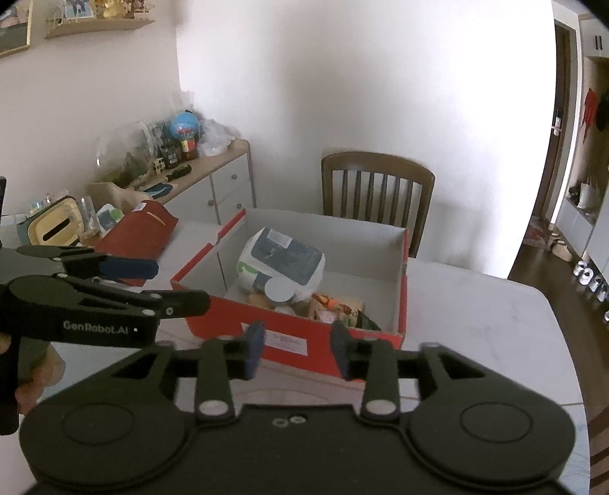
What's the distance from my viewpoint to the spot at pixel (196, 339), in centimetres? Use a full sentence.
The estimated depth of the spot at pixel (196, 339) from the camera is 39.3cm.
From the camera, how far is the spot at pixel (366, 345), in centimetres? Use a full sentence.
The range from the camera to the spot at pixel (366, 345) is 9.6cm.
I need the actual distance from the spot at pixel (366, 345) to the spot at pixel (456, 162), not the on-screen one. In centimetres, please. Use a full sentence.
The 3D distance between the spot at pixel (366, 345) and the spot at pixel (456, 162) comes to 111.6cm.
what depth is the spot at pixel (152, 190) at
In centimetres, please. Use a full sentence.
In camera coordinates, the spot at pixel (152, 190) has a depth of 81.7cm.
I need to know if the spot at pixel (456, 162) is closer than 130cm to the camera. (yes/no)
yes
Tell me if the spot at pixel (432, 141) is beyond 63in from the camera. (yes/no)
no
